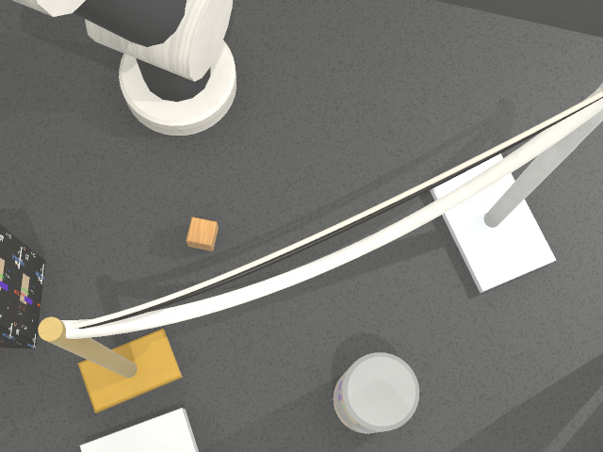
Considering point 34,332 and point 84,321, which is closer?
point 84,321

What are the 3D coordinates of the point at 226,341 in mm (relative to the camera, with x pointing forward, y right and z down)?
(791, -76, 117)

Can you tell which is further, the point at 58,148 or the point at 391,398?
the point at 58,148

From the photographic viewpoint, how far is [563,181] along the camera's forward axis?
0.848 meters

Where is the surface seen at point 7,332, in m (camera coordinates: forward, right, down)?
(0.700, -0.264, 0.096)

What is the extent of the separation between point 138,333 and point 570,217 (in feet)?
1.543

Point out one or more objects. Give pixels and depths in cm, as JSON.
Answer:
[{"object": "cube", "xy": [202, 234], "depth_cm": 79.4}]

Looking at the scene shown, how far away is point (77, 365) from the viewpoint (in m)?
0.780

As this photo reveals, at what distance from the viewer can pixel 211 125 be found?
2.782 feet

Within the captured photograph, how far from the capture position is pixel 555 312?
0.809m

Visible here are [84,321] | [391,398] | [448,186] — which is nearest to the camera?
[84,321]

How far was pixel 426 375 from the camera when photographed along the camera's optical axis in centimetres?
78.7

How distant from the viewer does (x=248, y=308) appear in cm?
80.1

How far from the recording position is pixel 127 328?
569mm

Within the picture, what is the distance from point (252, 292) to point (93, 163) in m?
0.288

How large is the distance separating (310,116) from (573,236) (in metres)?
0.311

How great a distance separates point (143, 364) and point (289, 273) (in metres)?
0.201

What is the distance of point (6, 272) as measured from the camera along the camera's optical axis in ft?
2.272
